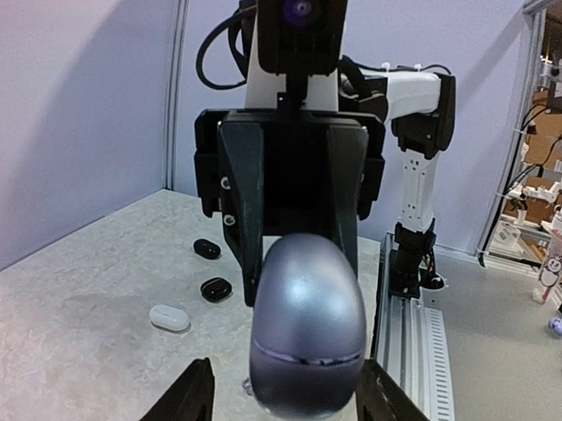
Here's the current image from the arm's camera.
| the silvery-grey charging case at 307,329 depth (from camera) | 2.4 inches |
| how much farther the surface at 353,23 is than the surface at 260,386 | 26.8 inches |
| the surface at 473,388 camera depth | 15.5 inches |
| the surface at 34,48 distance from viewpoint | 18.3 inches |
| viewer distance to the surface at 533,76 | 24.1 inches |
